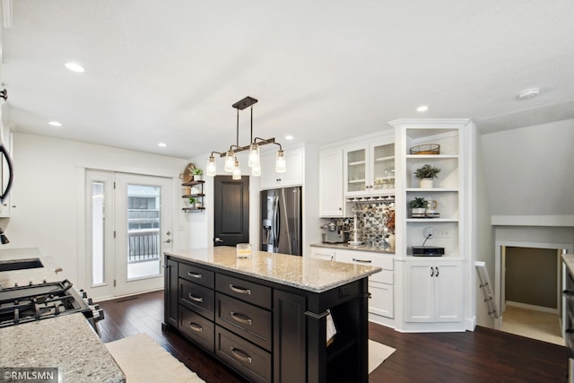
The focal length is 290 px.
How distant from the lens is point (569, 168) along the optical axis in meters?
3.56

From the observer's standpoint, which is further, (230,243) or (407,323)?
(230,243)

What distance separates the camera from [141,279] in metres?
4.95

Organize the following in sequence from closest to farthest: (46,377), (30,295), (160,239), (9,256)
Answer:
(46,377), (30,295), (9,256), (160,239)

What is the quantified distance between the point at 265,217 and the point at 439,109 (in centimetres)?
292

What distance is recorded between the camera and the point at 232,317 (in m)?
2.34

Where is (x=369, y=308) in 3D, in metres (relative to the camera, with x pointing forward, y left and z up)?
(3.61, -1.05, -1.47)

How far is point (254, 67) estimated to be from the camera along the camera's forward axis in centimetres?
209

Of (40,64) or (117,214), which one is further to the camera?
(117,214)

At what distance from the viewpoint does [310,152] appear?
14.5ft

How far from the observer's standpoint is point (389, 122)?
11.1 ft

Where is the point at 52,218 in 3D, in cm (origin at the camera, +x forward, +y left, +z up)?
(406, 333, -38)

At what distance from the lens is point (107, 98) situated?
2.66 m

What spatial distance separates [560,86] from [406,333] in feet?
9.18

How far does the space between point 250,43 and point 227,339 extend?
7.45 feet

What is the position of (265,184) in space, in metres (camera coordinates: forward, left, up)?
(4.89, 0.38, 0.12)

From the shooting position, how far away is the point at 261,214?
191 inches

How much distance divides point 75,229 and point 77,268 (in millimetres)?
586

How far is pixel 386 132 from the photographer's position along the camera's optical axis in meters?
3.73

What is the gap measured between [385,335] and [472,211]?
5.75 feet

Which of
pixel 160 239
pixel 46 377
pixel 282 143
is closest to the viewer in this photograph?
pixel 46 377

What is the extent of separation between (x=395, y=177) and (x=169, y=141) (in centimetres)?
324

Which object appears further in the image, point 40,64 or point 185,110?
point 185,110
